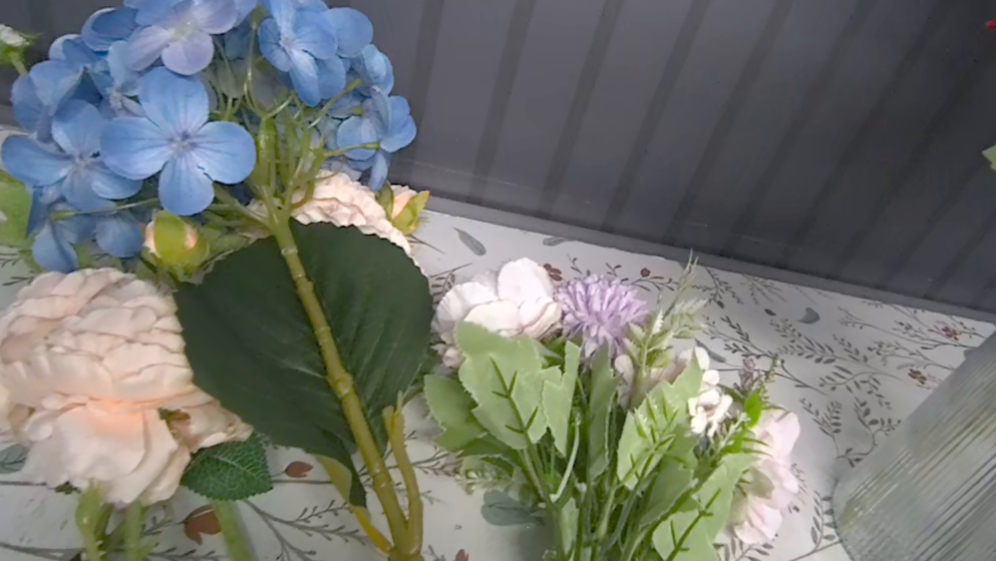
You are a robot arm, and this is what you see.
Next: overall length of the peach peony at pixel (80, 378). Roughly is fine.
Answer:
4 in.
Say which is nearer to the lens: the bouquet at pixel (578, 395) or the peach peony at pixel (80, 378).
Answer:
The peach peony.
